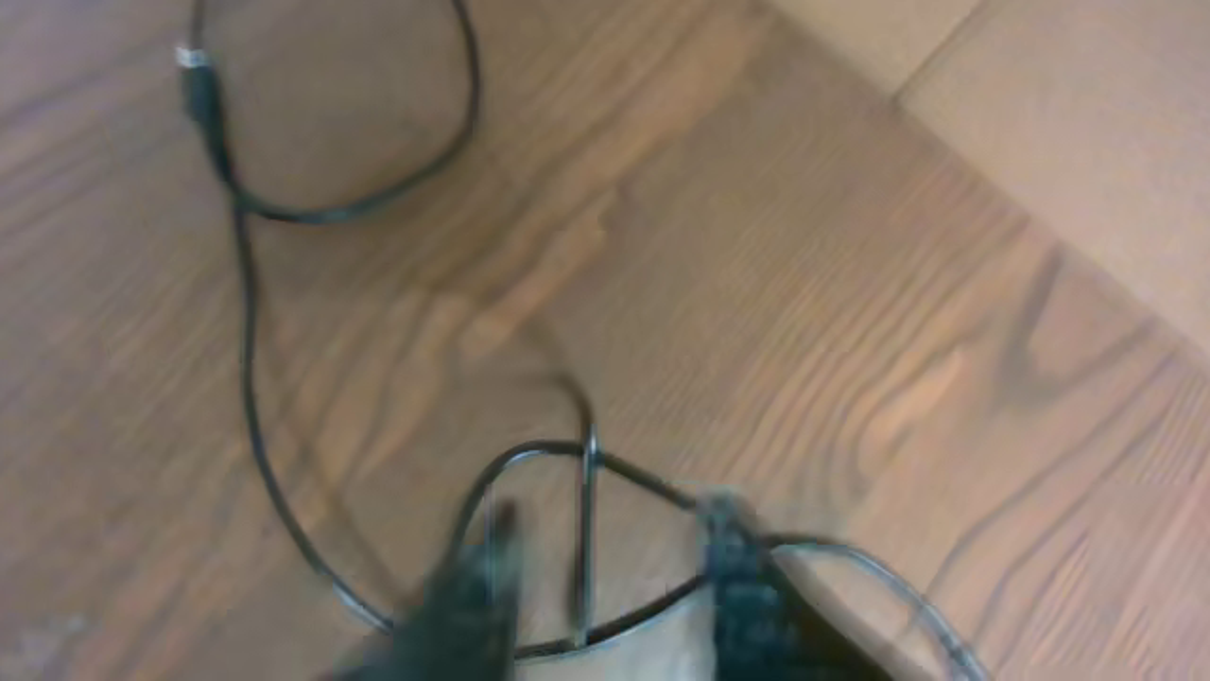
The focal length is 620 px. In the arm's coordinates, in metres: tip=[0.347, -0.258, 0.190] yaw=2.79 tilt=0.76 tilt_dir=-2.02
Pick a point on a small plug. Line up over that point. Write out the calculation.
Small plug: at (195, 69)
Going straight down, the gripper lands at: (564, 550)
Gap right in the image ≈ -0.202 m
Gap up in the image ≈ 0.239 m
Image right, in the arm's axes = (cos(yaw), sin(yaw)) = (cos(2.79), sin(2.79)) = (-0.939, 0.344)
Image up, in the arm's axes = (-sin(yaw), cos(yaw)) = (-0.344, -0.939)
Move = gap right * image right + gap up * image up = -0.202 * (-0.939, 0.344) + 0.239 * (-0.344, -0.939) = (0.107, -0.294) m
New position = tip + move = (0.347, -0.258) + (0.107, -0.294) = (0.454, -0.552) m
Length of the move = sqrt(0.107^2 + (-0.294)^2) = 0.313 m
Lined up before the move (within 0.02 m)? 0.313 >= 0.02, so no
